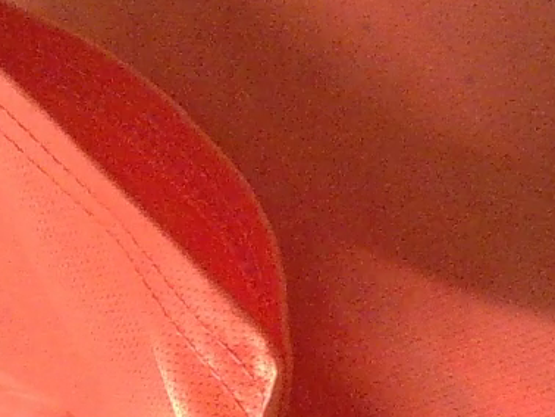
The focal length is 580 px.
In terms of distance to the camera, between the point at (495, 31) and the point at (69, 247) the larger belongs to the point at (69, 247).
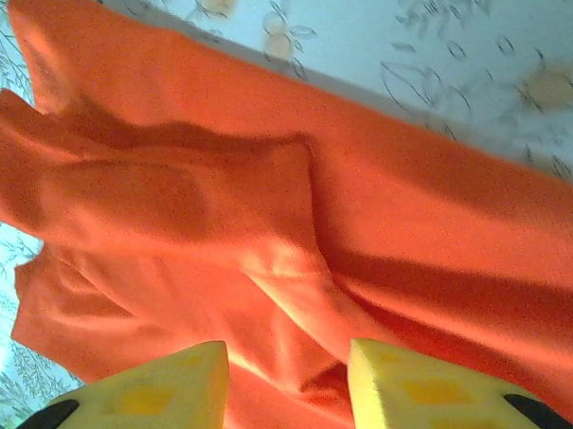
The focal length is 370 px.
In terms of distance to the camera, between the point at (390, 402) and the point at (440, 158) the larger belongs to the point at (440, 158).
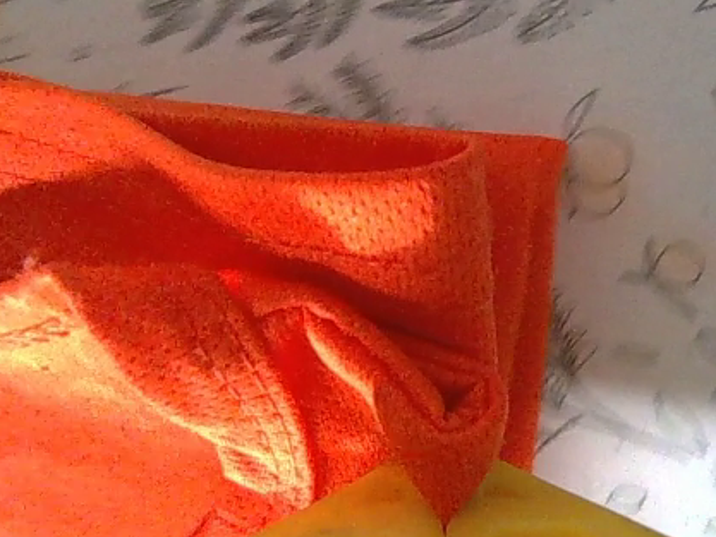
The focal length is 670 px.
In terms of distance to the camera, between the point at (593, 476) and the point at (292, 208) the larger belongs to the point at (593, 476).
